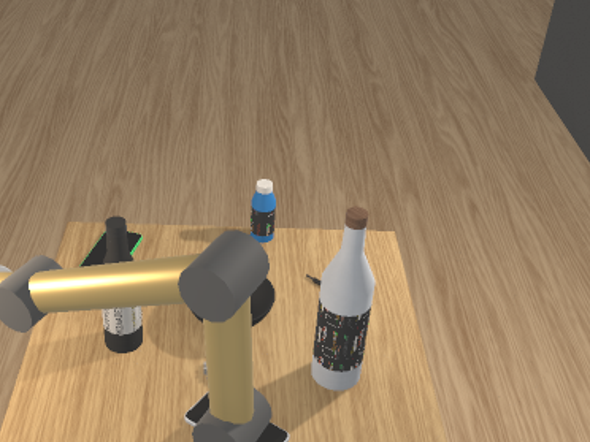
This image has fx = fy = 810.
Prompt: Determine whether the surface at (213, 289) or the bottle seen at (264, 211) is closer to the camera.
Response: Looks like the surface at (213, 289).

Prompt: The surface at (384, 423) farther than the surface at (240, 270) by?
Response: Roughly 35.6 cm.

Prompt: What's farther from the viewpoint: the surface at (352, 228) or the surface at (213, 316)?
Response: It's the surface at (352, 228).

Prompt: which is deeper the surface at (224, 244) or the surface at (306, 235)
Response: The surface at (306, 235) is farther.

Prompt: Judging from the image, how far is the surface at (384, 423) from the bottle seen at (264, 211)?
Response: Around 46.7 cm.

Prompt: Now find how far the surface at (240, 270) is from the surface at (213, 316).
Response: ~5.8 cm

